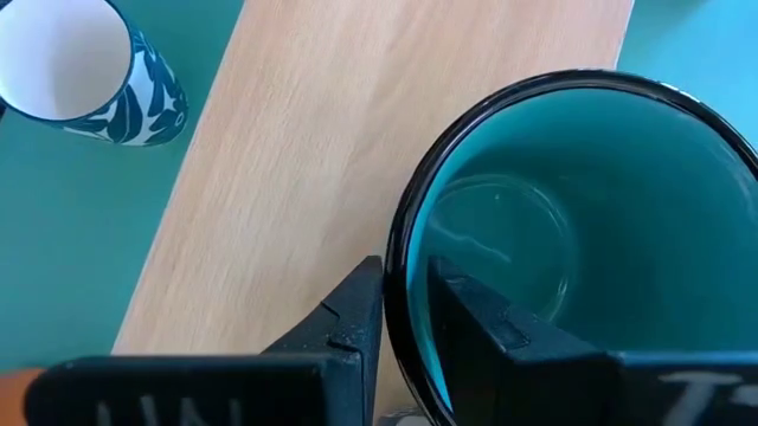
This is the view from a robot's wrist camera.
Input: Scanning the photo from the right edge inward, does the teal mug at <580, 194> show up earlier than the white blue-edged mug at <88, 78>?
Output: yes
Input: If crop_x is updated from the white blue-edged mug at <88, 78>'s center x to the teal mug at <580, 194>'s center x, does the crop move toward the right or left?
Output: right
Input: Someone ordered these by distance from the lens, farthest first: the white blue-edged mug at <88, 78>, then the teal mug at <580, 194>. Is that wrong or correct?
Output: correct
